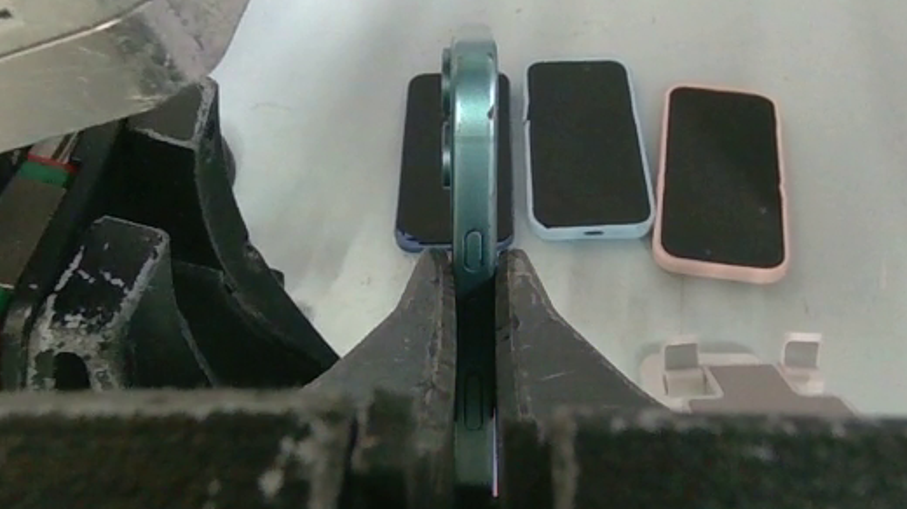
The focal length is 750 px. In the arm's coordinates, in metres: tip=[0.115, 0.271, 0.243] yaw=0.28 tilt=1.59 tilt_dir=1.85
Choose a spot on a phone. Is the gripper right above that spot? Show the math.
Phone: at (590, 192)
Where the gripper would land: (477, 270)
Gap right in the image ≈ 0.051 m
Gap up in the image ≈ 0.207 m
Image right, in the arm's axes = (cos(yaw), sin(yaw)) = (cos(0.28), sin(0.28)) = (0.961, 0.276)
Image up, in the arm's axes = (-sin(yaw), cos(yaw)) = (-0.276, 0.961)
Move = gap right × image right + gap up × image up = 0.051 × (0.961, 0.276) + 0.207 × (-0.276, 0.961) = (-0.008, 0.213) m
New position = tip + move = (0.115, 0.271) + (-0.008, 0.213) = (0.107, 0.484) m
Distance to move = √((-0.008)² + 0.213²) = 0.213 m
Lined up (within 0.02 m)? 0.213 ≥ 0.02, so no
